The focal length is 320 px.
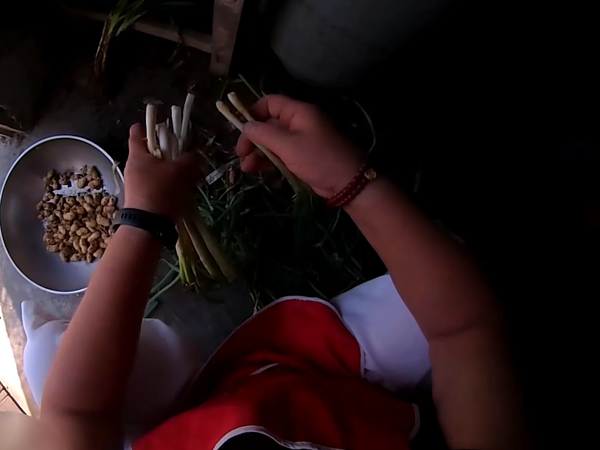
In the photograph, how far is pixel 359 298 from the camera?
428mm

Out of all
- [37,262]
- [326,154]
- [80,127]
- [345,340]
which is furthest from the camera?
[80,127]

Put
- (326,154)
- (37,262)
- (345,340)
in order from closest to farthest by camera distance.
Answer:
(326,154), (345,340), (37,262)

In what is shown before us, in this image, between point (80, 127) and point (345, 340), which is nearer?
point (345, 340)

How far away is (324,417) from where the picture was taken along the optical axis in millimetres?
208

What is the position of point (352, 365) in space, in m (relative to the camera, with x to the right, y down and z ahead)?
(0.074, 0.179, 0.378)

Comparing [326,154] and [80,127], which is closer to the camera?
[326,154]

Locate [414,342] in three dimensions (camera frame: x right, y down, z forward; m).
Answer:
(0.148, 0.139, 0.354)

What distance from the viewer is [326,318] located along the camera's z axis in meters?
0.422

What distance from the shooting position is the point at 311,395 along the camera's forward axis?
22.5cm

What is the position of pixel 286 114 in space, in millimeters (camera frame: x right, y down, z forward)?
(-9, -103, 282)

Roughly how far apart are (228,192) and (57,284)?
0.406m

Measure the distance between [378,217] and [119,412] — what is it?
309 mm

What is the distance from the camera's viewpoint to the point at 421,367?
0.349 meters

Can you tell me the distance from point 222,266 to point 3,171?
0.636 meters

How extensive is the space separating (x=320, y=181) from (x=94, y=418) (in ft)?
0.959

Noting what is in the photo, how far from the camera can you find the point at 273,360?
41.6cm

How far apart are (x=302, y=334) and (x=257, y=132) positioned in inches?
11.55

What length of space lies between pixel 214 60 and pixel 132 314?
1.618ft

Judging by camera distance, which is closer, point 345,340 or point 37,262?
point 345,340

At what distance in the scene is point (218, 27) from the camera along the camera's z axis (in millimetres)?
417

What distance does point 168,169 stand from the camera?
0.278 m

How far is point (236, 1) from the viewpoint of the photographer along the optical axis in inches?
13.38
